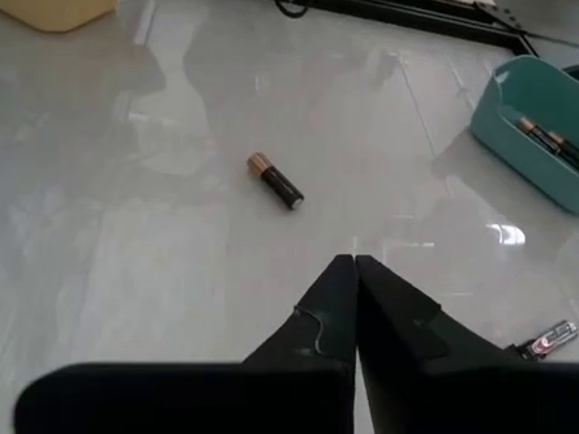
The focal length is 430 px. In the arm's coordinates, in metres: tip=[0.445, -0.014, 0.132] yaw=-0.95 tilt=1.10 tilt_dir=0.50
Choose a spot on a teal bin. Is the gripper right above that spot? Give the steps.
Teal bin: pixel (532, 90)
Spot straight below the gripper: (269, 418)
Error right in the picture ~ 0.245 m
Error up in the picture ~ 0.312 m
Picture right, in the arm's axes = (cos(yaw), sin(yaw)) = (cos(-0.95), sin(-0.95)) = (0.582, -0.813)
Picture up, in the arm's axes = (-sin(yaw), cos(yaw)) = (0.813, 0.582)
Move = error right * picture right + error up * picture up = 0.245 * (0.582, -0.813) + 0.312 * (0.813, 0.582) = (0.396, -0.018) m
Goal = tip + move = (0.445, -0.014) + (0.396, -0.018) = (0.841, -0.032) m
Length of the move = sqrt(0.396**2 + (-0.018)**2) = 0.396 m
Lined up (within 0.02 m)? 0.396 >= 0.02, so no
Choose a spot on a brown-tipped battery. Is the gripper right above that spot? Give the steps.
Brown-tipped battery: pixel (262, 167)
Spot straight below the gripper: (269, 418)
Error right in the picture ~ -0.018 m
Error up in the picture ~ 0.158 m
Picture right, in the arm's axes = (cos(yaw), sin(yaw)) = (cos(-0.95), sin(-0.95)) = (0.582, -0.813)
Picture up, in the arm's axes = (-sin(yaw), cos(yaw)) = (0.813, 0.582)
Move = error right * picture right + error up * picture up = -0.018 * (0.582, -0.813) + 0.158 * (0.813, 0.582) = (0.118, 0.107) m
Goal = tip + move = (0.445, -0.014) + (0.118, 0.107) = (0.563, 0.093) m
Length of the move = sqrt(0.118**2 + 0.107**2) = 0.159 m
Lined up (within 0.02 m)? 0.159 >= 0.02, so no
